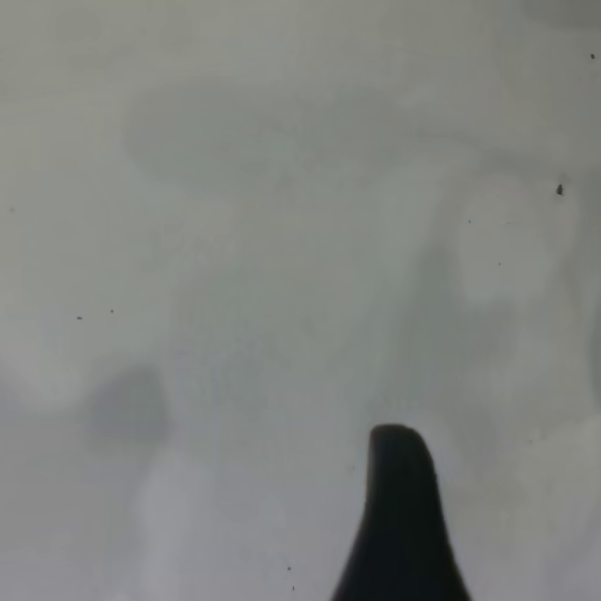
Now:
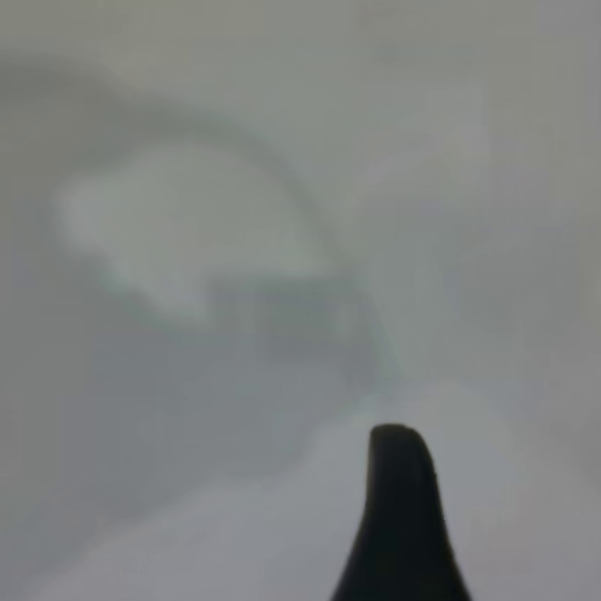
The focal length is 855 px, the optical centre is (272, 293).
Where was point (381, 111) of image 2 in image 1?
[19, 250]
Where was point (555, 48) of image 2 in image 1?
[193, 170]
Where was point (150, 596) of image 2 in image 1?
out of view
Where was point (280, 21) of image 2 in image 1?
out of view
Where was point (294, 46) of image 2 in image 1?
out of view
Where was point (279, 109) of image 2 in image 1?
out of view
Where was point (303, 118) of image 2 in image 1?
out of view
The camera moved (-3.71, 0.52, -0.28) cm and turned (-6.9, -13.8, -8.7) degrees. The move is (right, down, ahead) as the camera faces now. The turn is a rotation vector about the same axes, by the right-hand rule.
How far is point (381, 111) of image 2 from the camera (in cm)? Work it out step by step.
In image 1: (19, 250)
Lens distortion: small
Without the rotation = (19, 250) rotated by (6.9, 13.8, 8.7) degrees = (246, 128)
Disparity in x = 246 − 381 = -135 px
Pixels from centre = 246 − 272 = -26 px
Depth = (focal length × move right − pixels from centre × move ahead) / disparity = (855 × (-3.71) − (-26) × (-0.28)) / (-135) = (-3172.05 − 7.28) / (-135) = -3179.33 / (-135) = 23.6 cm
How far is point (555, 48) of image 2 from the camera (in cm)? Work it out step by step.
In image 1: (193, 170)
Lens distortion: small
Without the rotation = (193, 170) rotated by (6.9, 13.8, 8.7) degrees = (429, 66)
Disparity in x = 429 − 555 = -126 px
Pixels from centre = 429 − 272 = 157 px
Depth = (focal length × move right − pixels from centre × move ahead) / disparity = (855 × (-3.71) − 157 × (-0.28)) / (-126) = (-3172.05 − (-43.96)) / (-126) = -3128.09 / (-126) = 24.8 cm
